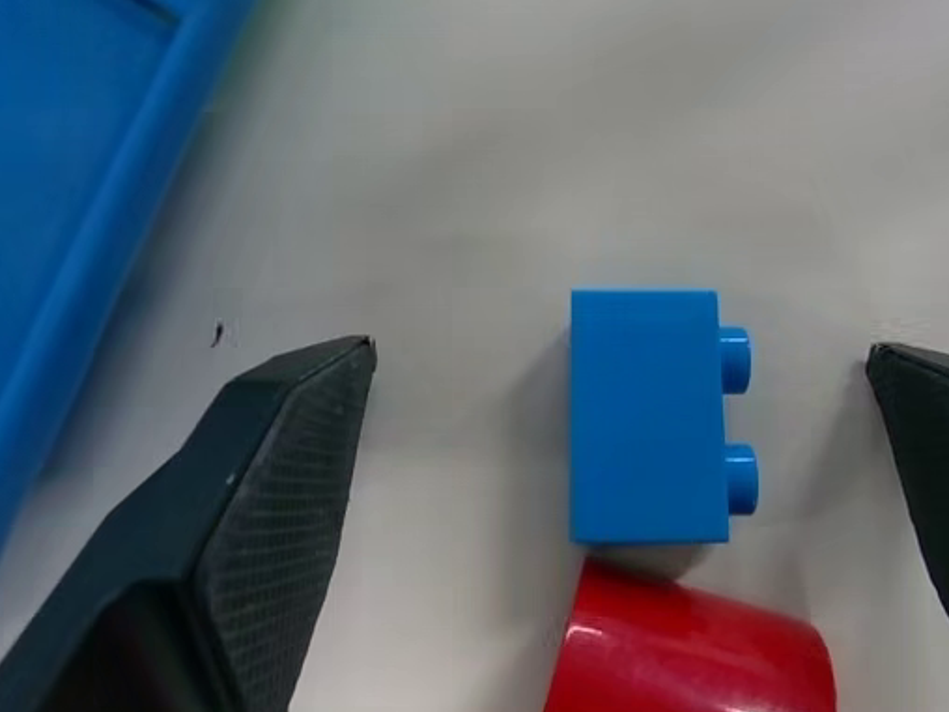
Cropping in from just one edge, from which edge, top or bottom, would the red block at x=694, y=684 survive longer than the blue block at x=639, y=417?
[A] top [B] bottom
A

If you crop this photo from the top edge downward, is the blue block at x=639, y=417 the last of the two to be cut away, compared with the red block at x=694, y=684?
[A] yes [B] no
B

